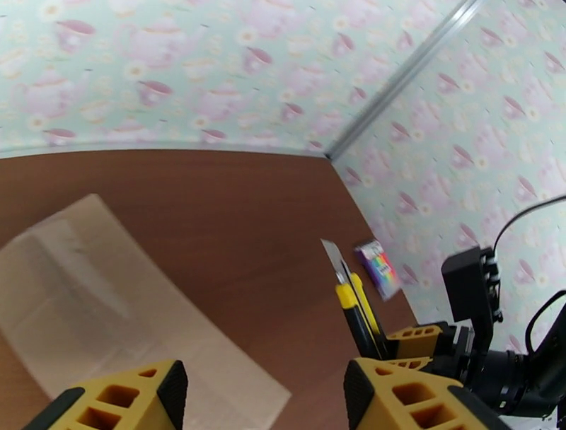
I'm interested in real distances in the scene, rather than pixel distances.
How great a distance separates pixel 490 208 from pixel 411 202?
0.224 metres

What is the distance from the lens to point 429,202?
26.44 inches

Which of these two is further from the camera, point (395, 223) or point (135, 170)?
point (395, 223)

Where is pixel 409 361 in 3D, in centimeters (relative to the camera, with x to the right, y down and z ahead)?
(11.5, 11.2, 20.2)

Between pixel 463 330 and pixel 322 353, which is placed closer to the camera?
pixel 463 330

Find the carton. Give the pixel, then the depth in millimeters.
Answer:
[106, 297], 183 millimeters

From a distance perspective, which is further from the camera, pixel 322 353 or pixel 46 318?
pixel 322 353

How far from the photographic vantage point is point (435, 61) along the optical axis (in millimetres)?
590

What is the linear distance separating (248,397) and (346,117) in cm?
73.6

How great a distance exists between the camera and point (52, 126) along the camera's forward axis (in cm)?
38.0

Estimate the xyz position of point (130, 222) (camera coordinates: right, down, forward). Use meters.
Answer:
(-0.201, -0.001, 0.405)

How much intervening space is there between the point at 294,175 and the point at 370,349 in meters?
0.504

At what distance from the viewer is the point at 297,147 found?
2.589 ft

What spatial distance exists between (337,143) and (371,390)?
843 millimetres

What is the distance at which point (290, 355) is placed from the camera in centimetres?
42.3

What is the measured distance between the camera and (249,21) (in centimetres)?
39.9

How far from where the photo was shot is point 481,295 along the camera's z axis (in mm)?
160

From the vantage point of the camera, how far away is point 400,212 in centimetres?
73.7
